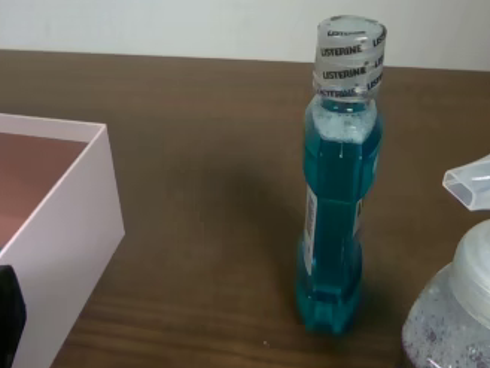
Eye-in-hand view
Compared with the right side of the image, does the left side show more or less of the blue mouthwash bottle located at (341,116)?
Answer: Less
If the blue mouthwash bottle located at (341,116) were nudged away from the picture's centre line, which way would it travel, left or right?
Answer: Right
